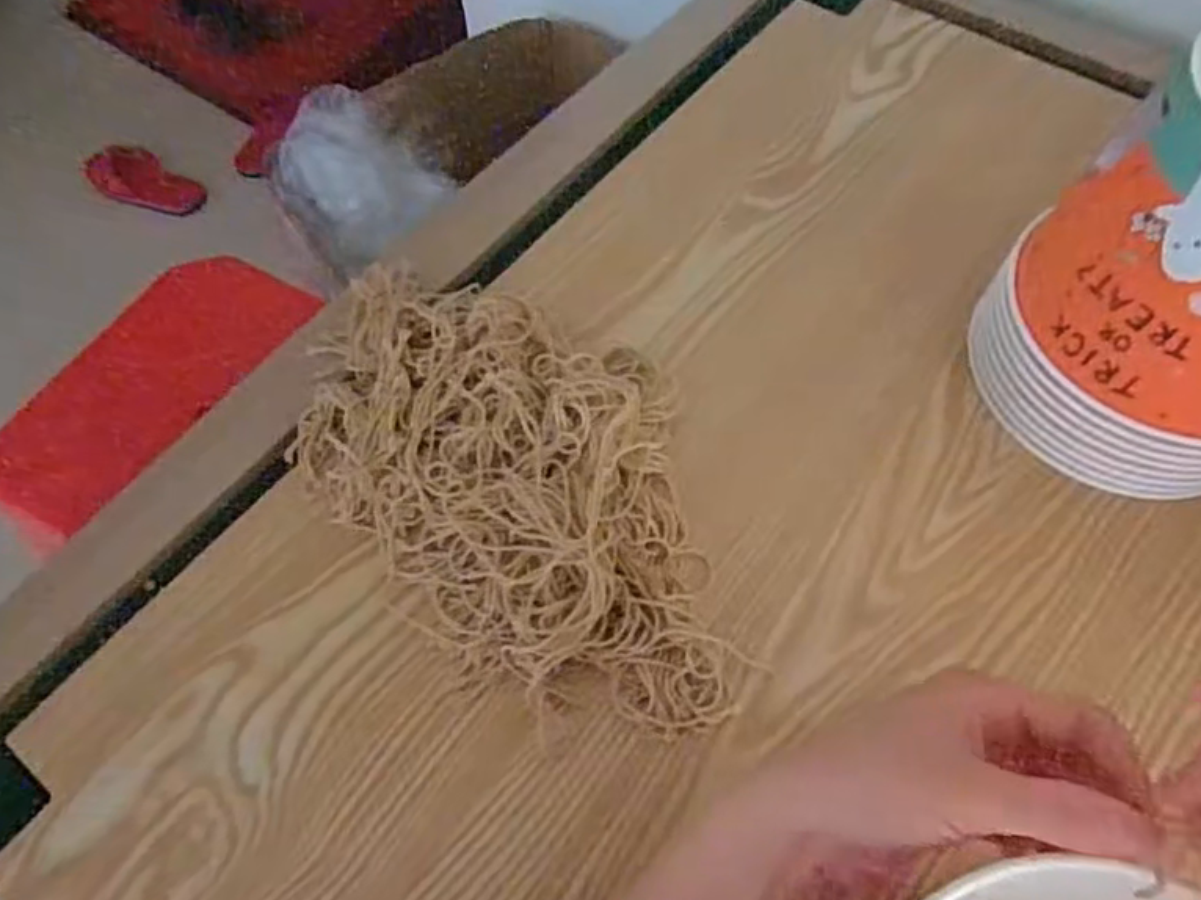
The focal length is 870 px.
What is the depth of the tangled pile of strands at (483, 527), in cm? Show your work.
Edge pixels: (290, 450), (730, 649)
Actual span ≈ 24.7 cm
Span in pixels = √((730 - 290)² + (649 - 450)²) = 483 px
Depth = focal length × actual span / span in pixels = 870 × 24.7 / 483 = 44.5 cm
